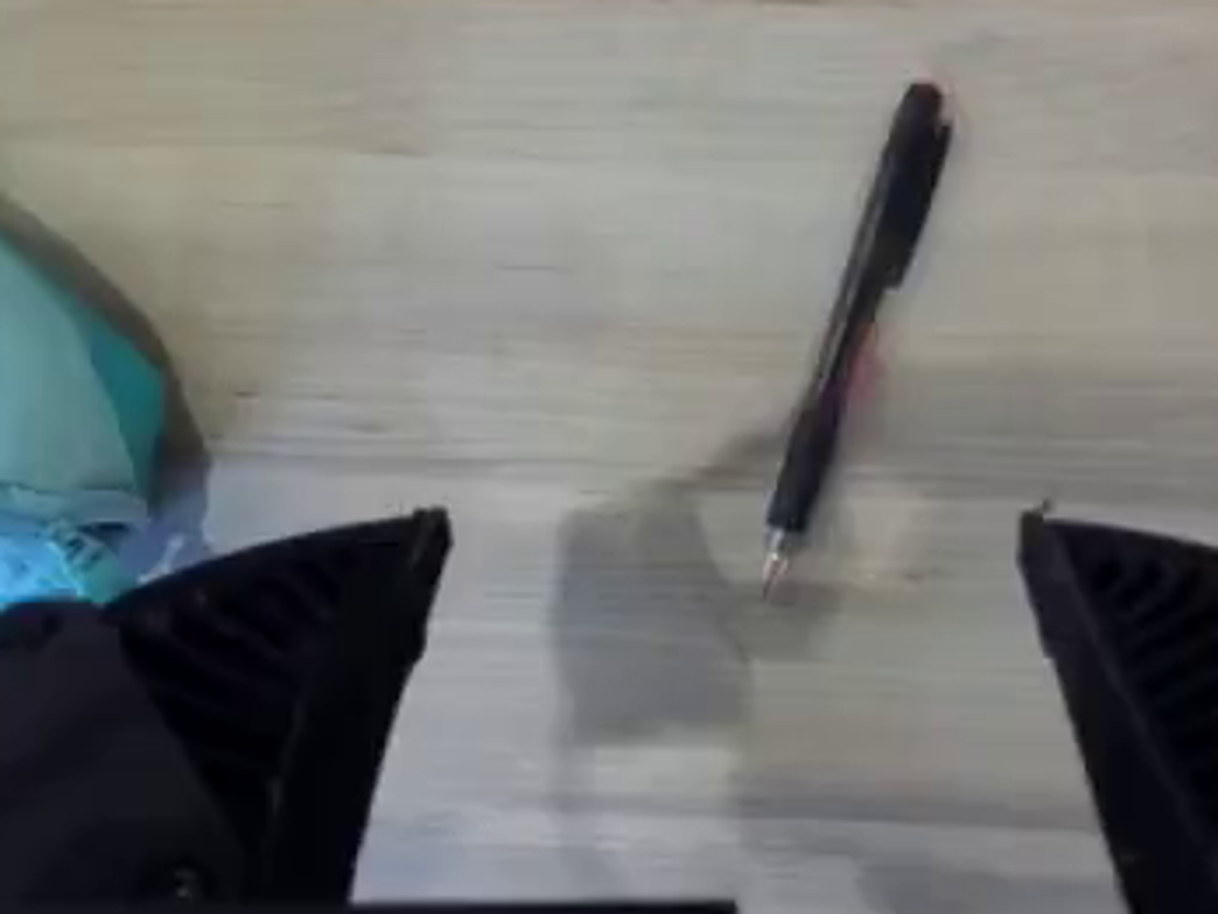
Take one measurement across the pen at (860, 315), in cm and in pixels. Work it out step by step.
True size ~ 14.6 cm
Opposite edges: (767, 594), (936, 89)
Size in pixels = sqrt((936 - 767)**2 + (594 - 89)**2) = 533 px
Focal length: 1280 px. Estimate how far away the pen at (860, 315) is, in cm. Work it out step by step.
Distance = focal length * true size / size in pixels = 1280 * 14.6 / 533 = 35.1 cm
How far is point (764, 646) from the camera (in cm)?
35.5
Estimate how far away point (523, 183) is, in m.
0.363
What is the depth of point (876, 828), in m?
0.352
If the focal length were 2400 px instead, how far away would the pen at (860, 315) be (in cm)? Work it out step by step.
Distance = focal length * true size / size in pixels = 2400 * 14.6 / 533 = 65.7 cm
